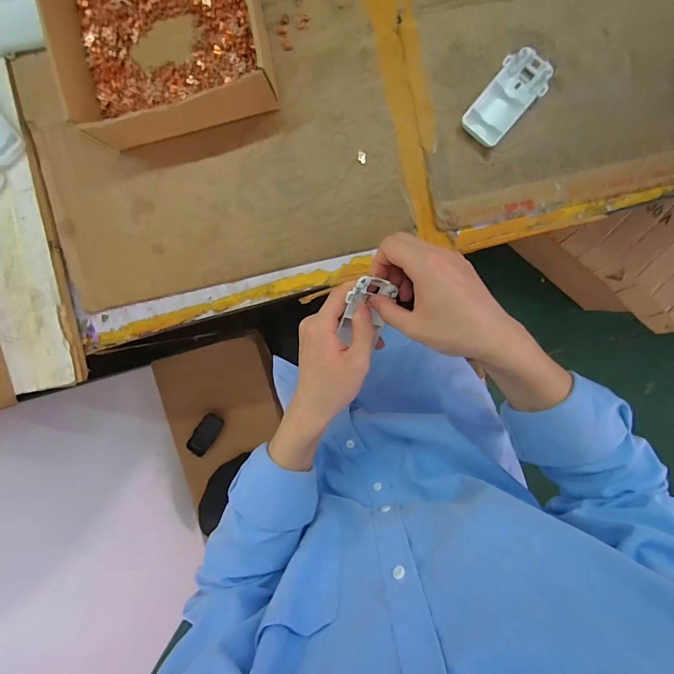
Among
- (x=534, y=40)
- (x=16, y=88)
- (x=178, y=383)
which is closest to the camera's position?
(x=534, y=40)

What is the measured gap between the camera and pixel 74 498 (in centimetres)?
63.2

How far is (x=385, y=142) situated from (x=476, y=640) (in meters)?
0.439

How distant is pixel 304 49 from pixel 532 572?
0.532 metres

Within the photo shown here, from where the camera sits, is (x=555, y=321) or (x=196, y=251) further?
(x=555, y=321)

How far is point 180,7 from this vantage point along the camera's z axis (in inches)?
15.56

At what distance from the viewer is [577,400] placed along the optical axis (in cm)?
29.3

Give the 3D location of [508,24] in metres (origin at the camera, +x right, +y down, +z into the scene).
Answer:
(0.177, -0.323, 0.366)

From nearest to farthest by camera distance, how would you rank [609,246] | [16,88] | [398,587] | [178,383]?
[398,587]
[16,88]
[609,246]
[178,383]

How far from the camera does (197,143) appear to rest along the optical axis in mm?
421

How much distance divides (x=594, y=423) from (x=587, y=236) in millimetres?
623

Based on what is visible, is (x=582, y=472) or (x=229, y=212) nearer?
(x=582, y=472)

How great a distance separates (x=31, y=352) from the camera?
0.451 metres

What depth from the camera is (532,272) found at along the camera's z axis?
1144mm

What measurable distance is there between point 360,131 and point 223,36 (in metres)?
0.176

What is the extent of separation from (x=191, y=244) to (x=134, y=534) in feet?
2.027

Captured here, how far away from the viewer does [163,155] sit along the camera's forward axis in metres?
0.433

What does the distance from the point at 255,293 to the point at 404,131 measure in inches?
9.82

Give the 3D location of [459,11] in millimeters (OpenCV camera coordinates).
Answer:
(127, -337, 367)

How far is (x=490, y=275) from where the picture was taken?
3.998ft

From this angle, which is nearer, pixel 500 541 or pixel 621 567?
pixel 621 567

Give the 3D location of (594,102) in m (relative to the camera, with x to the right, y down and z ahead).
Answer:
(0.266, -0.242, 0.366)

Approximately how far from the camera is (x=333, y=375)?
1.039 ft
